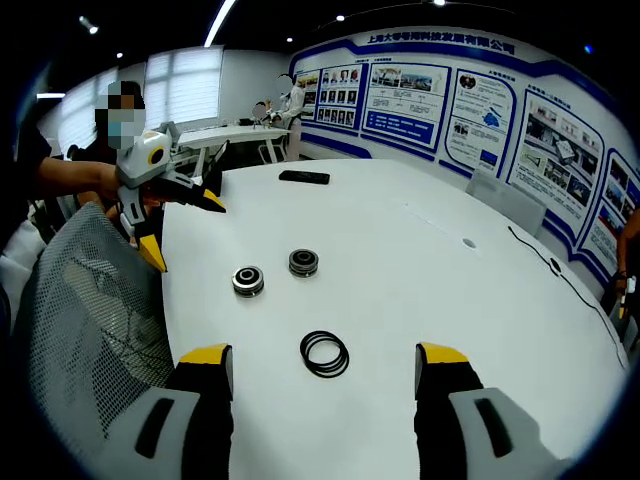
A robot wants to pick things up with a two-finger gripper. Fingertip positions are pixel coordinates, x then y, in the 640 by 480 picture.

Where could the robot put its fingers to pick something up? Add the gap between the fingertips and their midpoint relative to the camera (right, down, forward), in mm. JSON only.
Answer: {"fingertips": [[282, 264], [324, 267]], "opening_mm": 62, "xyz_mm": [-30, 27, 305]}

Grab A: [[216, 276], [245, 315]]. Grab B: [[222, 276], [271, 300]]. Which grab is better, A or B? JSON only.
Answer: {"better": "B", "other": "slips"}

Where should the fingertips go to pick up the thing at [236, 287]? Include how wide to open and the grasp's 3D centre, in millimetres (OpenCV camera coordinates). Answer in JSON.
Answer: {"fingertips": [[226, 287], [271, 280]], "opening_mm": 62, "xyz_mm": [-98, 48, 263]}

